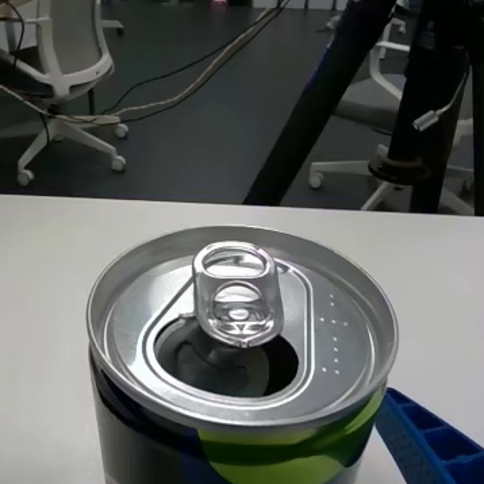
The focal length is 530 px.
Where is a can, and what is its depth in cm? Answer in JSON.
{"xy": [241, 454], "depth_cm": 7.3}
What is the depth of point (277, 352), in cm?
8.8
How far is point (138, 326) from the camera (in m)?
0.091
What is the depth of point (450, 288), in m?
0.265
